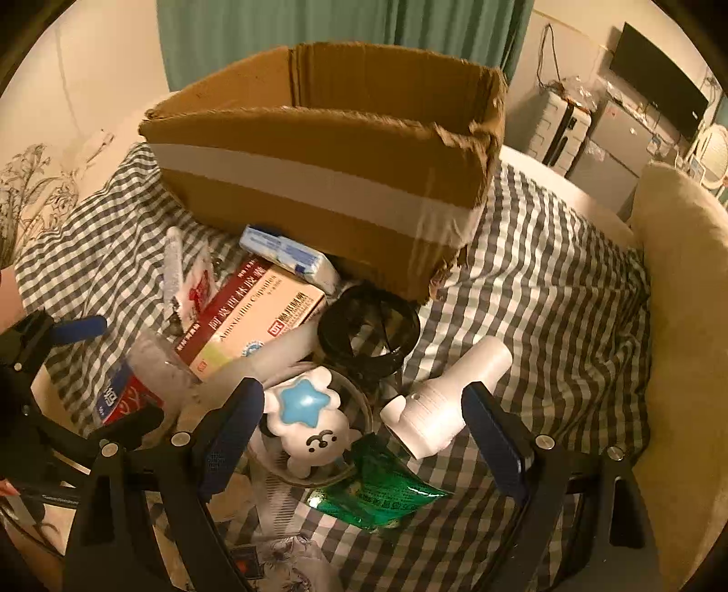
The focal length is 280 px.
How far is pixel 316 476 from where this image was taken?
154 millimetres

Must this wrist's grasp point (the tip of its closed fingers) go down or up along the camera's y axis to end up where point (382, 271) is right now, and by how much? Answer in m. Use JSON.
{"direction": "up", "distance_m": 0.061}

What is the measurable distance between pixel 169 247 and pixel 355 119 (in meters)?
0.23

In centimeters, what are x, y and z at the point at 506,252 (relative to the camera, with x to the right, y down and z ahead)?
(13.8, -5.2, 25.1)

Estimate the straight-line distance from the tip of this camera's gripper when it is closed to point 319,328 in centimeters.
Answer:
6.4

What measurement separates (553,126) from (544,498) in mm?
1678

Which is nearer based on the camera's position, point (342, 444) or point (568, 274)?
point (342, 444)

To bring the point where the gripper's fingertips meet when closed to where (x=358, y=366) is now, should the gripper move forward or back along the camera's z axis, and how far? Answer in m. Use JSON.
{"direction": "forward", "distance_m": 0.041}

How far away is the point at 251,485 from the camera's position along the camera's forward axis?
0.495 ft

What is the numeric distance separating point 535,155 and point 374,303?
1.59 metres

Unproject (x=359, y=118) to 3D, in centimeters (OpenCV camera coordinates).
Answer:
(-0.4, -8.5, 10.7)

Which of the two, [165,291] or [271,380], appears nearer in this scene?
[271,380]

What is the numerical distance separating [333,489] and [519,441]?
0.12m

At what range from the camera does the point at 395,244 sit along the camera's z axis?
0.17 metres

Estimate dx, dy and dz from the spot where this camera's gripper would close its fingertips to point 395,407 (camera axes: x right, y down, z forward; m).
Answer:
(0.016, 0.028, 0.040)

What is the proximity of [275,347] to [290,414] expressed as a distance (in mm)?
48

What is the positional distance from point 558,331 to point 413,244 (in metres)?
0.18

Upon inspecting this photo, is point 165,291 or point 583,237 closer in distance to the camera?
point 165,291

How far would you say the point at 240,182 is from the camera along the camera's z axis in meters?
0.17

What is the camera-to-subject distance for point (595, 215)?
330 mm

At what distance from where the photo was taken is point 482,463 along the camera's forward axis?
0.536ft

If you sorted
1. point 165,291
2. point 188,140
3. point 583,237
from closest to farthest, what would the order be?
point 188,140 → point 165,291 → point 583,237

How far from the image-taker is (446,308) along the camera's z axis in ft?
0.76

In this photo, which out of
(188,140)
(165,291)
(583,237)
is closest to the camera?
(188,140)

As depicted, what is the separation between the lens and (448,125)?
27.0 centimetres

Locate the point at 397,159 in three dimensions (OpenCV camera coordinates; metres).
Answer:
(0.014, -0.068, 0.119)

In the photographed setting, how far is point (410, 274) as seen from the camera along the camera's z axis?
19.4 cm
